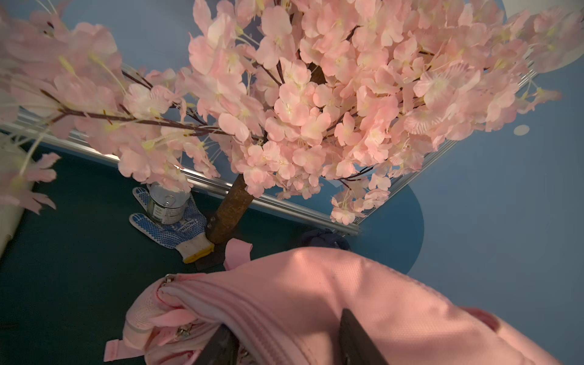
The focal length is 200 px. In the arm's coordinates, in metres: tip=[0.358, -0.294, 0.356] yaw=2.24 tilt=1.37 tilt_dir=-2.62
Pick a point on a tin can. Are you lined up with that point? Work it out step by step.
Tin can: pixel (167, 204)
Spot straight below the gripper: (289, 308)
Error right in the picture ≈ -0.097 m
Error up in the picture ≈ 0.254 m
Picture right, in the arm's axes = (cos(yaw), sin(yaw)) = (cos(2.24), sin(2.24)) = (-0.620, 0.784)
Picture up, in the arm's axes = (-sin(yaw), cos(yaw)) = (-0.784, -0.620)
Move = error right × picture right + error up × picture up = -0.097 × (-0.620, 0.784) + 0.254 × (-0.784, -0.620) = (-0.139, -0.234) m
New position = tip + move = (0.358, -0.294) + (-0.139, -0.234) = (0.219, -0.528) m
Length of the move = √((-0.139)² + (-0.234)²) = 0.272 m
Lined up (within 0.02 m)? 0.272 ≥ 0.02, so no
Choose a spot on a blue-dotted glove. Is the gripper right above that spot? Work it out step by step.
Blue-dotted glove: pixel (181, 236)
Spot straight below the gripper: (289, 308)
Error right in the picture ≈ -0.048 m
Error up in the picture ≈ 0.231 m
Picture right, in the arm's axes = (cos(yaw), sin(yaw)) = (cos(2.24), sin(2.24)) = (-0.620, 0.784)
Picture up, in the arm's axes = (-sin(yaw), cos(yaw)) = (-0.784, -0.620)
Move = error right × picture right + error up × picture up = -0.048 × (-0.620, 0.784) + 0.231 × (-0.784, -0.620) = (-0.151, -0.181) m
New position = tip + move = (0.358, -0.294) + (-0.151, -0.181) = (0.207, -0.475) m
Length of the move = √((-0.151)² + (-0.181)²) = 0.236 m
Lined up (within 0.02 m)? 0.236 ≥ 0.02, so no
